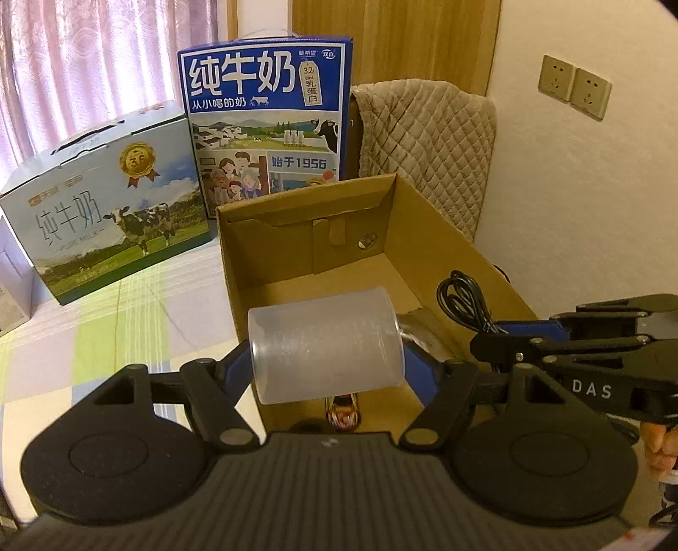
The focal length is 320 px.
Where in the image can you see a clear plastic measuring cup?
(326,346)

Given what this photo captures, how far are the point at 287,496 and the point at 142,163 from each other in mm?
390

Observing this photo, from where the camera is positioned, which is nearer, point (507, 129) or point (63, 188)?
point (63, 188)

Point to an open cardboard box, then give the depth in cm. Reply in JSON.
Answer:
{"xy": [297, 271], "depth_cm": 40.1}

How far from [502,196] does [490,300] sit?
581mm

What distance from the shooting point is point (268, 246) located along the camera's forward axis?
0.357 m

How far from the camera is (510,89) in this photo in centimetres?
56.3

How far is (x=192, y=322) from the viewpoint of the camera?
35.5 centimetres

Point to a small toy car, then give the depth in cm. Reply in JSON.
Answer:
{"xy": [343, 411], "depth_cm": 26.9}

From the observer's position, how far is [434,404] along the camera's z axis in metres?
0.073

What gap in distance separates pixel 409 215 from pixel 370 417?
0.740 ft

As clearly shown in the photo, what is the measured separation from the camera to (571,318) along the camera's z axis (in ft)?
0.509

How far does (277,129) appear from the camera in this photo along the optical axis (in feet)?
1.240

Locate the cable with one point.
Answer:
(466, 301)

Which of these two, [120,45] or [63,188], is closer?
[63,188]

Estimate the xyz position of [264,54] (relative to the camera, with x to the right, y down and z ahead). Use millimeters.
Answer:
(-78, -256, 308)

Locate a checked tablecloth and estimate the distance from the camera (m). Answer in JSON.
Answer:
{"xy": [106, 335], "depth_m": 0.328}

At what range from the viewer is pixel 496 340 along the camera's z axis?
0.168 meters

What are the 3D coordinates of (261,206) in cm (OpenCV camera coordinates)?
(-7.0, -6.5, 31.6)

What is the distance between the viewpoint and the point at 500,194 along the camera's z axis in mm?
713

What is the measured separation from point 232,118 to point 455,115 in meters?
0.459

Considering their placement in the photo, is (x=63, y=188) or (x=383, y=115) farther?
(x=383, y=115)
